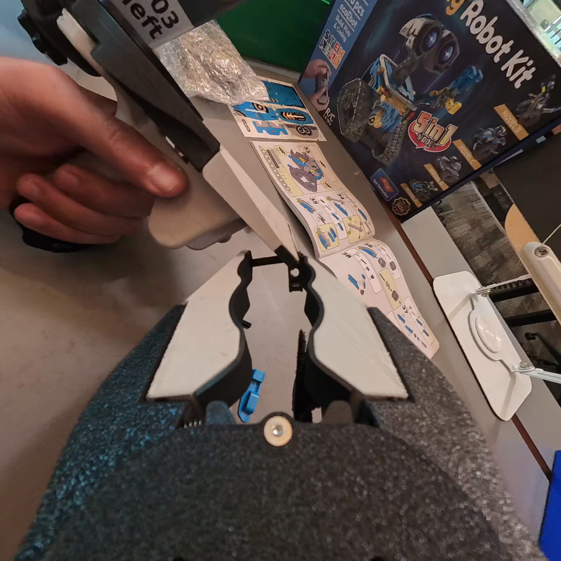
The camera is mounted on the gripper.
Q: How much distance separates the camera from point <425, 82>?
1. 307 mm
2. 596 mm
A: 1
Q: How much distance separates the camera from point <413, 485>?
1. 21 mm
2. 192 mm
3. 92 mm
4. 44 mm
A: 4
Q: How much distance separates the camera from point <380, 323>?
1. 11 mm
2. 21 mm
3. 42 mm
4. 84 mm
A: 4
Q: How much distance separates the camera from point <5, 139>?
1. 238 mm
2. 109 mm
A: 2
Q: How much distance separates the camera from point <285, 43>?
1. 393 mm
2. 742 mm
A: 1
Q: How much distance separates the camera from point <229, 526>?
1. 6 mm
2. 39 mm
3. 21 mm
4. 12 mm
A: 2
